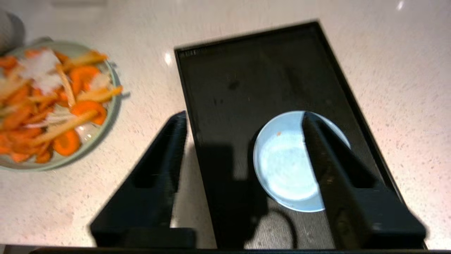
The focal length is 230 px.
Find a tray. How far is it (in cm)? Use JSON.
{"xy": [255, 76], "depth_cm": 34.8}
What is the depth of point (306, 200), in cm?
29.0
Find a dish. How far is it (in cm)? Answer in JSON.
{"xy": [284, 171], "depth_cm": 30.8}
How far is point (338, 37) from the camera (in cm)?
38.4
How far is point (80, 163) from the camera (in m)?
0.311
